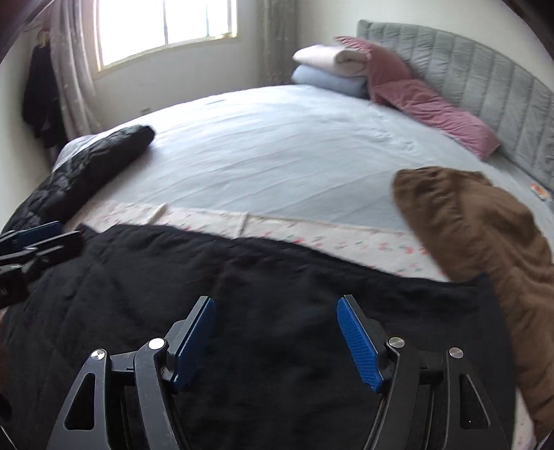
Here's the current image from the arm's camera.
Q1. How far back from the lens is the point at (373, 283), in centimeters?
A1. Looks like 18.5 cm.

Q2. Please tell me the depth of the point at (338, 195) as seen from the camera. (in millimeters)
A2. It's about 330 mm away.

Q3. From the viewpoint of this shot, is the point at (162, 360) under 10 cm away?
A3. yes

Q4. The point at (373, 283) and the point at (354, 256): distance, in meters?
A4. That's roughly 0.064 m.

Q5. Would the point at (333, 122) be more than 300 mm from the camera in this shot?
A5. yes

